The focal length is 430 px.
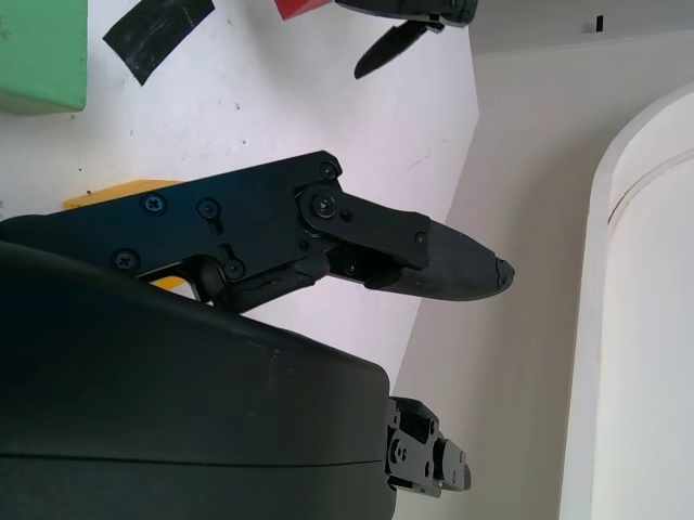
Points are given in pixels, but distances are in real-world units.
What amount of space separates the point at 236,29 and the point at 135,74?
0.09 metres

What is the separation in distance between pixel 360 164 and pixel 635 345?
46.7 centimetres

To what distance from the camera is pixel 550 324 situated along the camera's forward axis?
658 mm

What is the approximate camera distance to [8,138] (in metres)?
0.19

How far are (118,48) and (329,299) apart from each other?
0.943ft

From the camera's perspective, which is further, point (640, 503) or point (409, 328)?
point (409, 328)

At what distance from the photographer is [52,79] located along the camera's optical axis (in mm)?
162

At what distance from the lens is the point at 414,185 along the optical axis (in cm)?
62.4

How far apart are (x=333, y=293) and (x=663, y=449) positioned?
17.82 inches

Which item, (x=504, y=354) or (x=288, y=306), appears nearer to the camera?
(x=288, y=306)

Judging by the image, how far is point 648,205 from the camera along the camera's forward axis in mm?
719

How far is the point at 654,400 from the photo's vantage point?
0.55m

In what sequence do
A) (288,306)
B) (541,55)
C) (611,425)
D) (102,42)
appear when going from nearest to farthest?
(102,42) → (288,306) → (611,425) → (541,55)

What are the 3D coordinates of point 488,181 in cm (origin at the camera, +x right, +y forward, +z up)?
(26.1, 84.0, 15.8)

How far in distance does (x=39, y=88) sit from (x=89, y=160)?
0.07 m

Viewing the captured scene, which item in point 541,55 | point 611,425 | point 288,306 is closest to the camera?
point 288,306

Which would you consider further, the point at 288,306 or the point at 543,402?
the point at 543,402

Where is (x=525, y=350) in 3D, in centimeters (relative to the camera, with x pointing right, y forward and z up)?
(25.7, 64.7, -13.6)

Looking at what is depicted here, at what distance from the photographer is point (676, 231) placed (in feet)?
2.22

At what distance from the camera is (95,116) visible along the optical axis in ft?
0.74

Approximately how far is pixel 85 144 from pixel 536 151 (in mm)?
818

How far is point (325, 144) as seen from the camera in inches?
16.16

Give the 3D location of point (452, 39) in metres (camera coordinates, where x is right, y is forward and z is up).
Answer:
(0.159, 0.698, 0.366)
